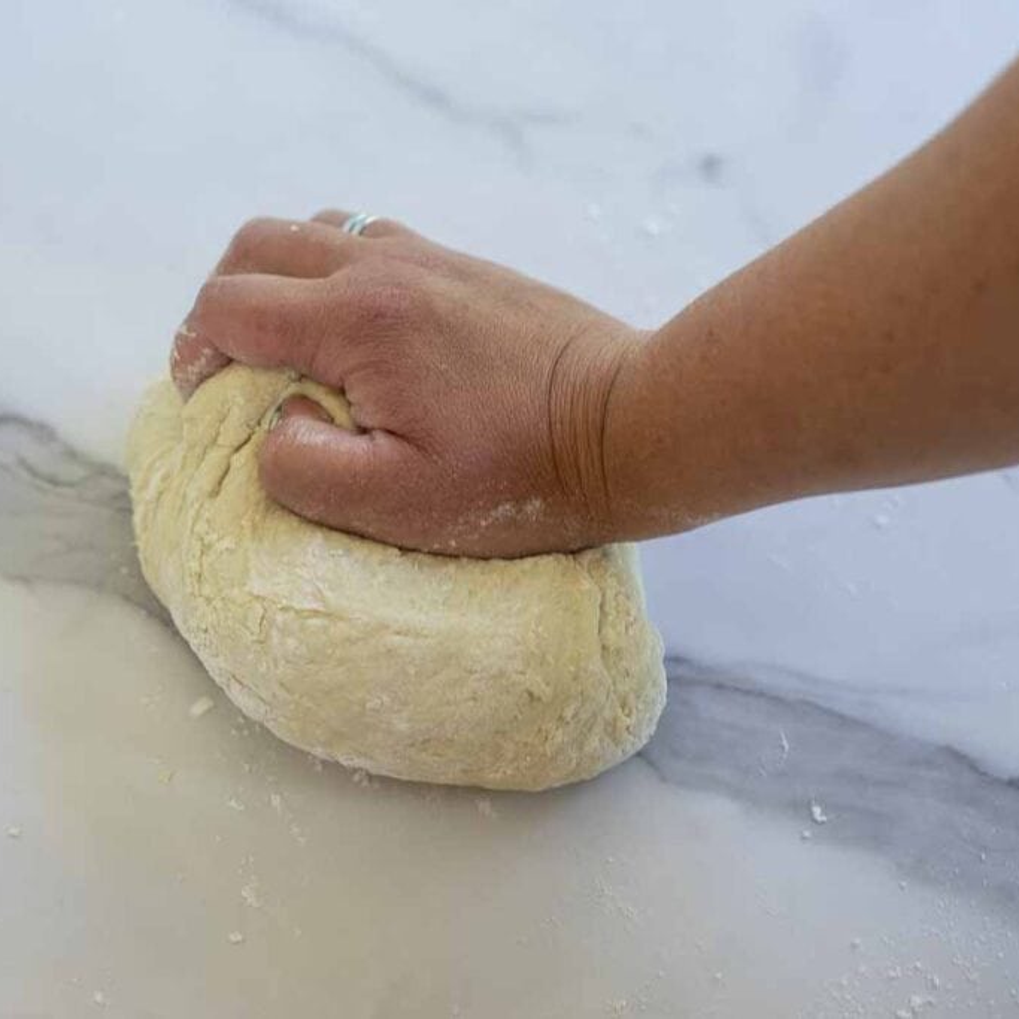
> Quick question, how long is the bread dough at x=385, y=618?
20.5 cm
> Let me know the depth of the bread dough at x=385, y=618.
73.6 cm
